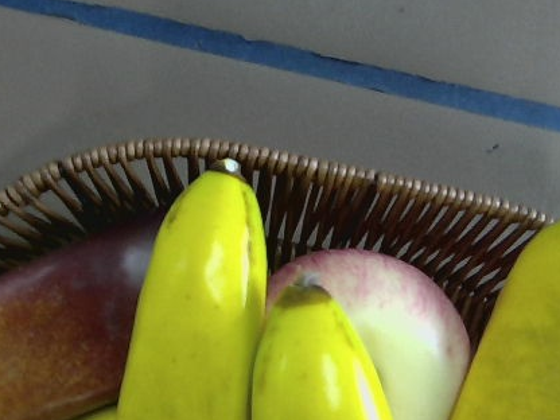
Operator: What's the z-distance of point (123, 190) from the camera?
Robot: 22.5 cm
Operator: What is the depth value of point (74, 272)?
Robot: 19.6 cm
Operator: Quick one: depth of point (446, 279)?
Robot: 25.0 cm
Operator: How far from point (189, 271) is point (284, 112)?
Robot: 11.5 cm
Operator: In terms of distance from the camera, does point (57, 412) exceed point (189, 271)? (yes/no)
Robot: Yes
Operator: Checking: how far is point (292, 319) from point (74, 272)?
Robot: 8.2 cm
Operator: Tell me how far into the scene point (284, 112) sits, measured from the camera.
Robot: 25.9 cm
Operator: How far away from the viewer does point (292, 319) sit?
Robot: 15.4 cm
